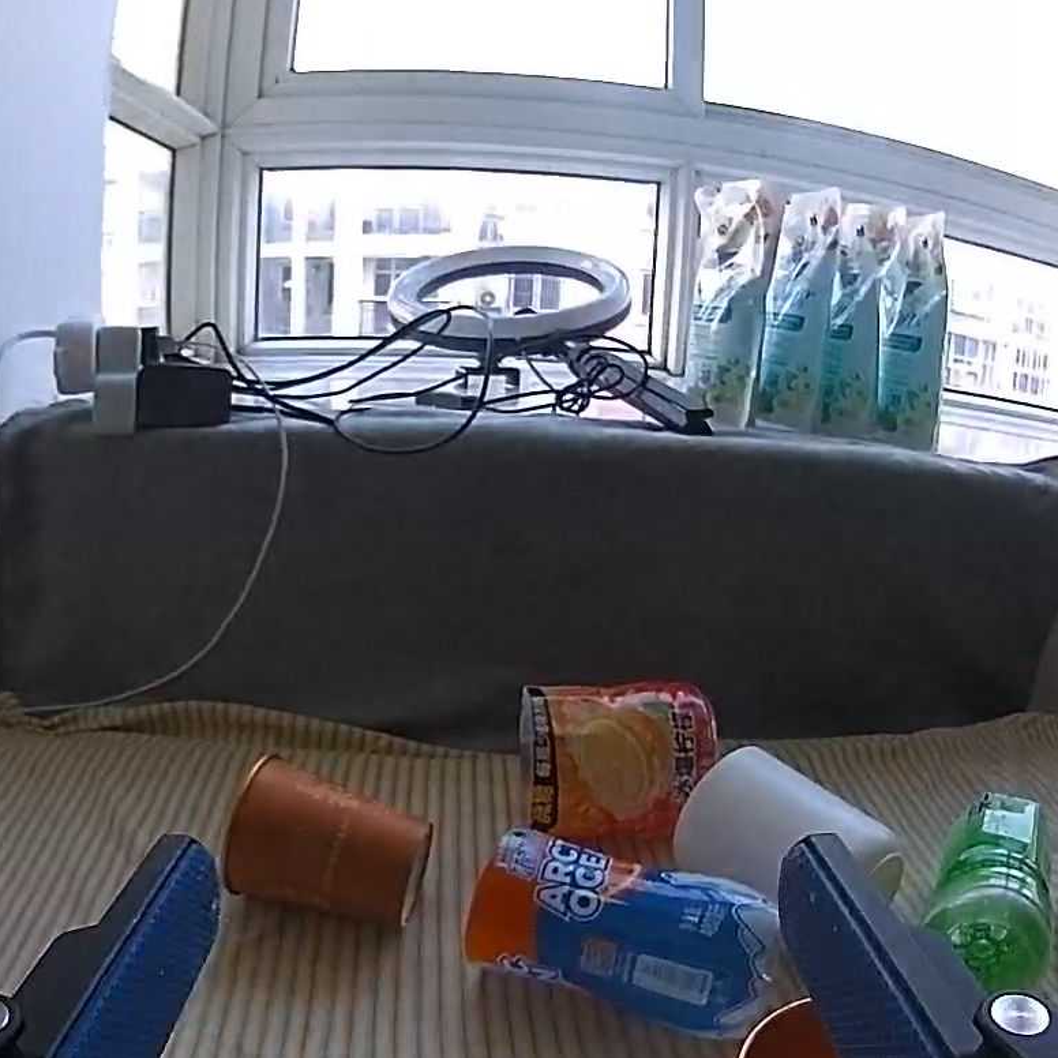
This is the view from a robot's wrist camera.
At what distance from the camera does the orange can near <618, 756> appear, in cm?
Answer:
40.7 cm, roughly.
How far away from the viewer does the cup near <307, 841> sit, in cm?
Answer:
About 35.0 cm from the camera.
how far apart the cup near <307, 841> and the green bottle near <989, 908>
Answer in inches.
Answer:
Looks like 11.6 in.
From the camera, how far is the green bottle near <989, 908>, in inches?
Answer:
I'd estimate 11.5 in.
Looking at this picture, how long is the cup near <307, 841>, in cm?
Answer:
Best guess, 8.7 cm.
